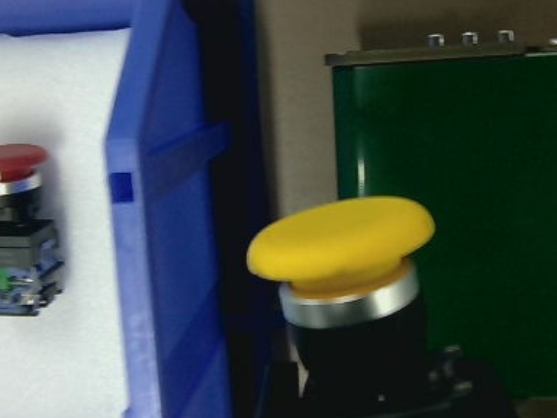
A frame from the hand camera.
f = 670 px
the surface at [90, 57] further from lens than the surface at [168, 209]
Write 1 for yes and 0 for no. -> 1
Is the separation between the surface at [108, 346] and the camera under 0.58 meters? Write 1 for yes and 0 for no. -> 1
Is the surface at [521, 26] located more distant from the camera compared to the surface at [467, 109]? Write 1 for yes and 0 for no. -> 1
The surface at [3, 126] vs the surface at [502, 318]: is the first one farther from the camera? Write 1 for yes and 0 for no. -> 1
